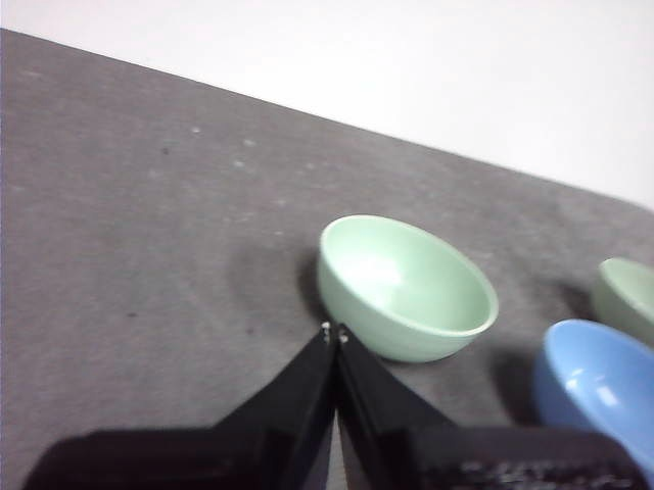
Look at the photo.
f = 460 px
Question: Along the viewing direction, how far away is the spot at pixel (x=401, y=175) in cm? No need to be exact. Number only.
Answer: 68

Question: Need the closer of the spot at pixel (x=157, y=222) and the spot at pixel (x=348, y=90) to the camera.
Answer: spot at pixel (x=157, y=222)

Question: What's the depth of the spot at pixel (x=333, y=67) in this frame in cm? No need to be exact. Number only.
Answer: 75

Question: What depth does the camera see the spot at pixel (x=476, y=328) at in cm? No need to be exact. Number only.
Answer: 31

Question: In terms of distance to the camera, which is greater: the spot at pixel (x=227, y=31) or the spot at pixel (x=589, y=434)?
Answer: spot at pixel (x=227, y=31)

